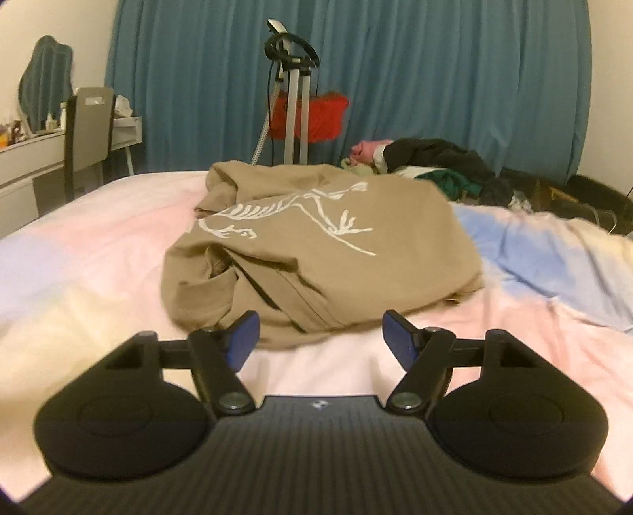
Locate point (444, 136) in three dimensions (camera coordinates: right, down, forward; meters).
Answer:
(0.647, -0.613, 1.382)

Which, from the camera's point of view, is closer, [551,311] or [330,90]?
[551,311]

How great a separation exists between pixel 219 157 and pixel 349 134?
0.752 m

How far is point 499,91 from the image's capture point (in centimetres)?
123.2

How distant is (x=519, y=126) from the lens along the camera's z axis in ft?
4.208

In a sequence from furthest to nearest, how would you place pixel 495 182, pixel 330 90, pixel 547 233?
pixel 330 90 → pixel 495 182 → pixel 547 233

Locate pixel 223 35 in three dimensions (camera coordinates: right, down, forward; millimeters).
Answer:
(-565, -1238, 1284)

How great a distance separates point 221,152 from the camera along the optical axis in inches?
61.63

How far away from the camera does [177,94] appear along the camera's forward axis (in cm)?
143.9

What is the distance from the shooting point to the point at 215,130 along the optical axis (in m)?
1.519

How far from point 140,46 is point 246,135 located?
1049mm

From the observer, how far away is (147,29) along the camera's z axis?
4.064 ft

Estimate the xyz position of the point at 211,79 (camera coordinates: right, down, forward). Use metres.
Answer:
(-0.637, -0.990, 1.400)

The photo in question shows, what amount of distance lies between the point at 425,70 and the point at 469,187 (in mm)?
719

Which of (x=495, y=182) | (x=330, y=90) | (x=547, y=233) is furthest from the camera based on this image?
(x=330, y=90)

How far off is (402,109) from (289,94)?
708mm

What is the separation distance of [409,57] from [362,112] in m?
0.413

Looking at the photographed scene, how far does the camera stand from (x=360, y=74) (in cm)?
132.2

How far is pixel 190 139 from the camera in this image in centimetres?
154.8

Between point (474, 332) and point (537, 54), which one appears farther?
point (537, 54)

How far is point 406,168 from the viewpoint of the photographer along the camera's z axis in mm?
1124

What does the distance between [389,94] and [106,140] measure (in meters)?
1.428

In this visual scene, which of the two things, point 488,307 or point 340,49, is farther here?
point 340,49
